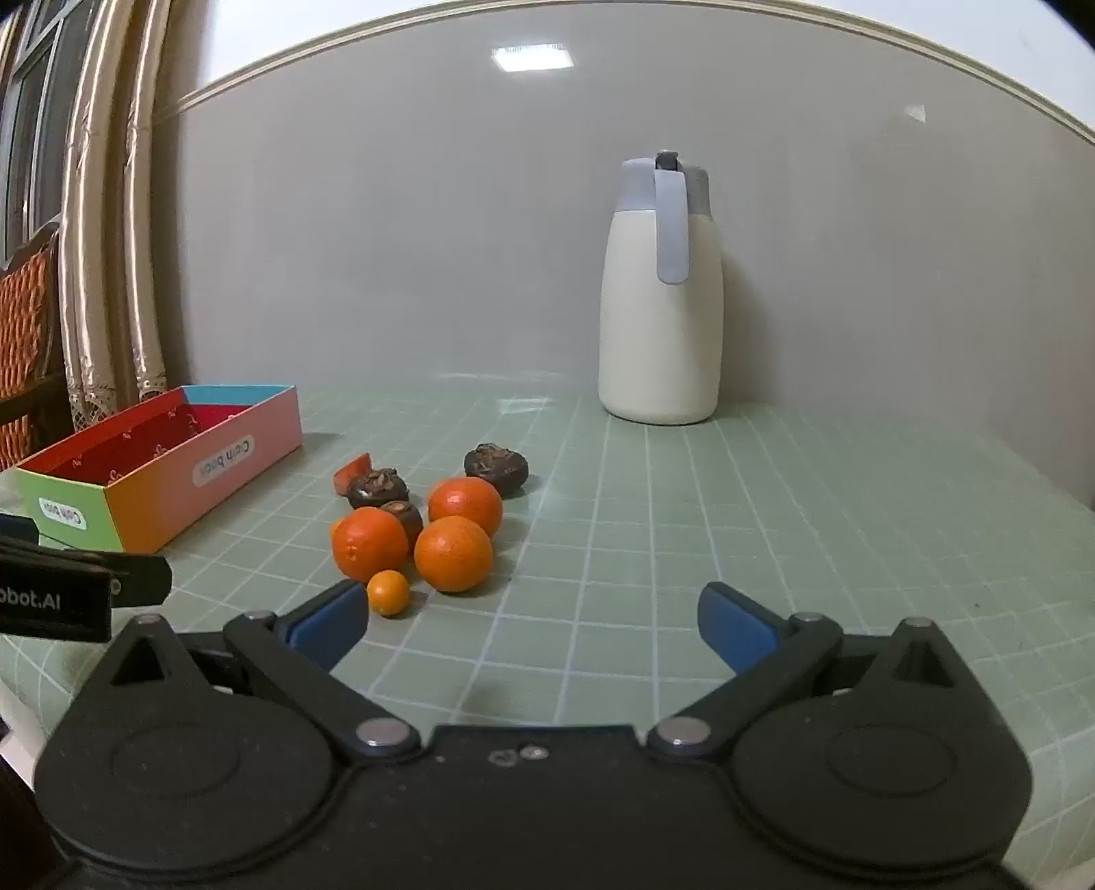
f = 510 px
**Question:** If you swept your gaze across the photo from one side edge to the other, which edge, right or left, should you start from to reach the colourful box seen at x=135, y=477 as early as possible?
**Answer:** left

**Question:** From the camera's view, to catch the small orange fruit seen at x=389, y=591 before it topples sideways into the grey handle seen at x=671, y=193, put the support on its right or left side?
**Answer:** right

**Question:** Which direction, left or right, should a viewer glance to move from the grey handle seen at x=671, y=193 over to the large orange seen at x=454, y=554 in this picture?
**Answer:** left

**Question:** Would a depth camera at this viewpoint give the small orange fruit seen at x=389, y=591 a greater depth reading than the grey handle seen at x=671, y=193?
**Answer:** no

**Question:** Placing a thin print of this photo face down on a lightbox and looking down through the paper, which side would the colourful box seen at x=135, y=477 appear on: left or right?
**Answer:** right

